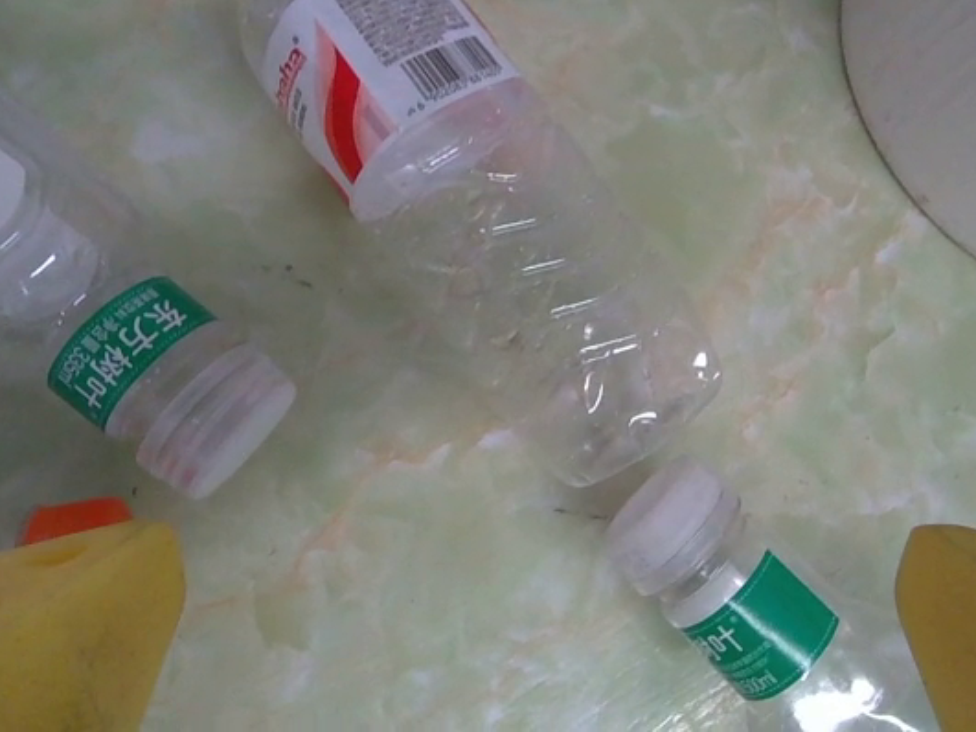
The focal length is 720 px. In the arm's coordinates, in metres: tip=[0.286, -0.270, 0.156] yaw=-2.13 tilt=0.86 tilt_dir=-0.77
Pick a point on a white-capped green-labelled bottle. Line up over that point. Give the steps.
White-capped green-labelled bottle: pixel (54, 295)
Spot straight below the gripper: (432, 525)
Offset right in the image ≈ -0.101 m
Offset up in the image ≈ 0.051 m
Image right, in the arm's axes = (cos(yaw), sin(yaw)) = (cos(-2.13), sin(-2.13)) = (-0.531, -0.848)
Image up, in the arm's axes = (-sin(yaw), cos(yaw)) = (0.848, -0.531)
Move = offset right × image right + offset up × image up = -0.101 × (-0.531, -0.848) + 0.051 × (0.848, -0.531) = (0.097, 0.059) m
Goal = tip + move = (0.286, -0.270) + (0.097, 0.059) = (0.383, -0.211) m
Distance to move = √(0.097² + 0.059²) = 0.114 m
Already lined up (within 0.02 m)? 0.114 ≥ 0.02, so no
